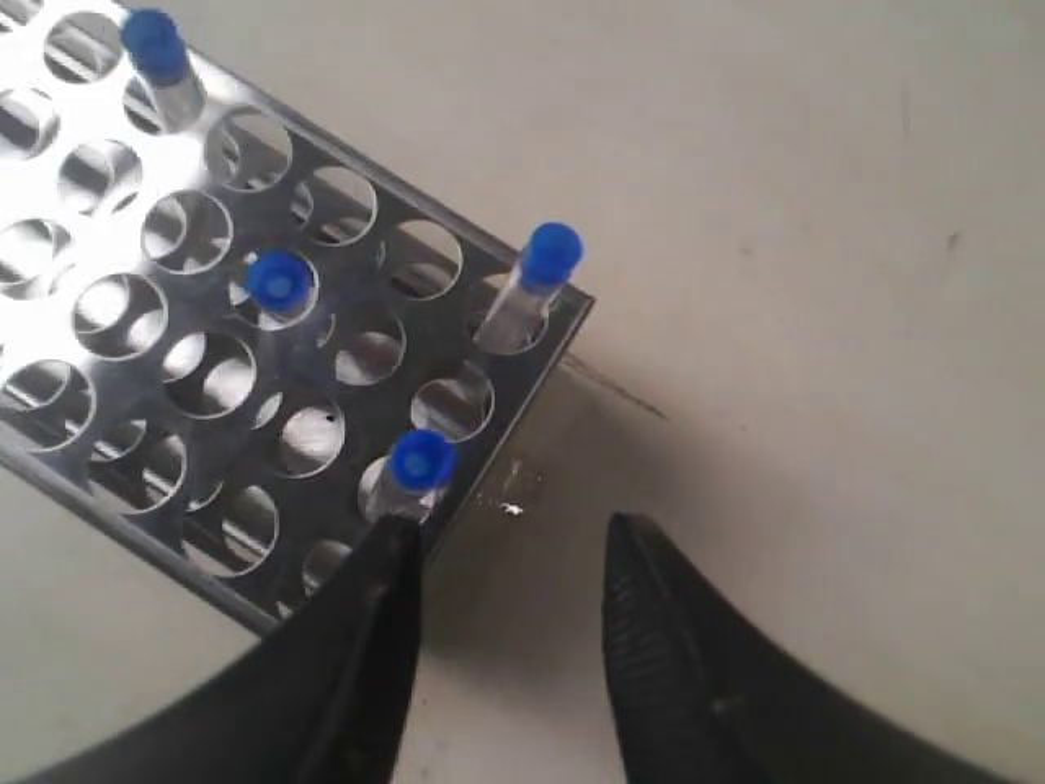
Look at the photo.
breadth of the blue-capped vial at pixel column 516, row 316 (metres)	0.01
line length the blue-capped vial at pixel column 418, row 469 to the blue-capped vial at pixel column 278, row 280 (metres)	0.05
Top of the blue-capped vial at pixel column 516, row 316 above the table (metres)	0.12
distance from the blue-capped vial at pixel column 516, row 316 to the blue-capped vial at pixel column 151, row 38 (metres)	0.10
